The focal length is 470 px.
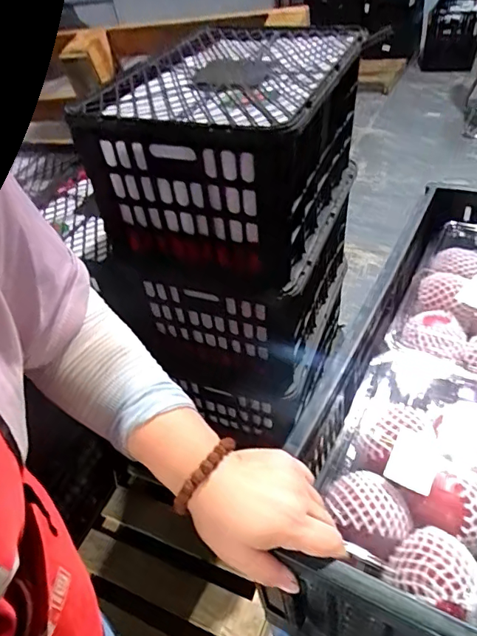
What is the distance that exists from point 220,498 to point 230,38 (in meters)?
0.86

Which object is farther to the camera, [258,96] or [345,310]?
[345,310]

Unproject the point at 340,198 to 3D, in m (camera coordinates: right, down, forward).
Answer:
(0.206, -0.242, 0.957)

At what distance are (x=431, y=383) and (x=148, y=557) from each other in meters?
1.02

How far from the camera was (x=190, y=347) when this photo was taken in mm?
966

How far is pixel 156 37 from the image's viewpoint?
39.78 inches

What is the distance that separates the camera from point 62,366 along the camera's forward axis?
398mm

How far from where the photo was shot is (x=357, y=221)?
7.236 feet

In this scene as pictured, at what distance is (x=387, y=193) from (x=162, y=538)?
2.06m

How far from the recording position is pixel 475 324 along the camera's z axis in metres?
0.60

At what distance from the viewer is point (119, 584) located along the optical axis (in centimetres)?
122.3

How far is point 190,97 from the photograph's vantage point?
2.298 feet

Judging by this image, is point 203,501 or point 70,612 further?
point 70,612

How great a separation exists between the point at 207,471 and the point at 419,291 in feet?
1.46

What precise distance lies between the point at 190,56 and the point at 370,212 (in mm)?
1946

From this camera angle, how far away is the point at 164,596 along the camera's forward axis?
119.7 centimetres

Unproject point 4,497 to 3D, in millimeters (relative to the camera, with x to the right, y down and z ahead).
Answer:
(-136, 104, 275)

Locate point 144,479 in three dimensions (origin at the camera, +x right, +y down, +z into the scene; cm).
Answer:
(-27.5, 47.2, 138.8)

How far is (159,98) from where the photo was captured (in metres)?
0.70

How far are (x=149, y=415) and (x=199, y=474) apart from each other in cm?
6.1

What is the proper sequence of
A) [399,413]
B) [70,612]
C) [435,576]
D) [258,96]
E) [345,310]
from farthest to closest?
[345,310] > [258,96] > [70,612] > [399,413] > [435,576]

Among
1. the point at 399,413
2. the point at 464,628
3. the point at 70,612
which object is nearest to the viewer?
the point at 464,628

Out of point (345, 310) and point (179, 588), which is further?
point (345, 310)
